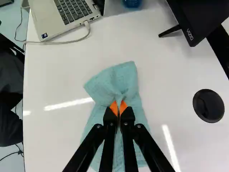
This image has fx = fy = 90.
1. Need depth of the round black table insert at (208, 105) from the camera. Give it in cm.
21.0
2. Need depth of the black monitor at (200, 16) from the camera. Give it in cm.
17.7
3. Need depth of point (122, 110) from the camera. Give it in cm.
14.8
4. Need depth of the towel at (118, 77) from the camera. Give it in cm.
21.2
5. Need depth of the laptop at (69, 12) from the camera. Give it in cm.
31.4
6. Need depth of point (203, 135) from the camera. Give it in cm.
19.4
